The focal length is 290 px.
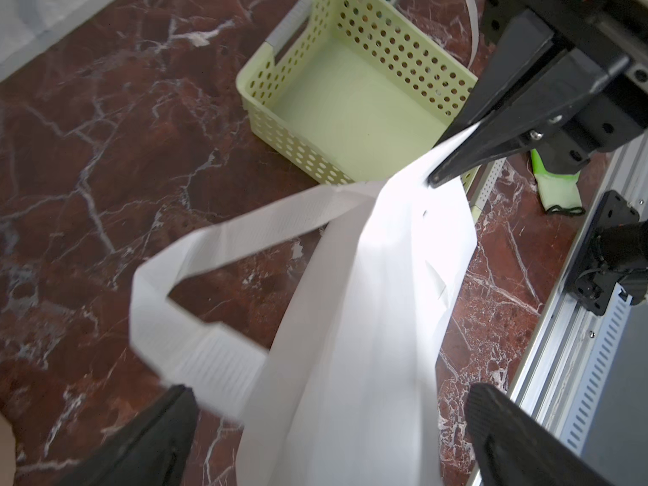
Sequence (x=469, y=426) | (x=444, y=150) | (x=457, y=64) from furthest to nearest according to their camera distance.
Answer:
1. (x=457, y=64)
2. (x=444, y=150)
3. (x=469, y=426)

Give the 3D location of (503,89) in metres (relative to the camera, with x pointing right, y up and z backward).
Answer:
(0.088, 0.071, -0.137)

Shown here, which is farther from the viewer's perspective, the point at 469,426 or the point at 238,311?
the point at 238,311

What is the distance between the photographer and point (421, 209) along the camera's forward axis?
16.6 centimetres

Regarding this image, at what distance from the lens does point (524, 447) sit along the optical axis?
68mm

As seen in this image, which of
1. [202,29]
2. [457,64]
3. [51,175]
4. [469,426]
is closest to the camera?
[469,426]

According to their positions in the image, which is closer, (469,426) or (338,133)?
(469,426)

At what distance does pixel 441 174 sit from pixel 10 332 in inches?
16.45

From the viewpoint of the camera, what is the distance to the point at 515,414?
3.01 inches

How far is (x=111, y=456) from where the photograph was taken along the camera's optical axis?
0.07m

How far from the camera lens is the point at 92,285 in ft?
1.02

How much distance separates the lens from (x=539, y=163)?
0.45m

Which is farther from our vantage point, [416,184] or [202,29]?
[202,29]

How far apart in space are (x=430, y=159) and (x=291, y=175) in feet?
0.81

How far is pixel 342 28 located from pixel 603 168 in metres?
0.50

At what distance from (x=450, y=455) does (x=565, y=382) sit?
203 millimetres

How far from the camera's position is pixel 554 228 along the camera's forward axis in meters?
0.45

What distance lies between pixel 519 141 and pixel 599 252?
1.371ft

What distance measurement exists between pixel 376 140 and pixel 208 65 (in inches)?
9.52

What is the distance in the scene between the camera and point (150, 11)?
0.37 metres

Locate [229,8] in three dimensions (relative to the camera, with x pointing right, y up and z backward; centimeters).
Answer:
(-13.1, 30.6, -39.3)

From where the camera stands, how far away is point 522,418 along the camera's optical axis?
0.244 feet

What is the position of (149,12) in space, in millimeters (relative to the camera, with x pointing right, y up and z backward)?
(-227, 281, -369)
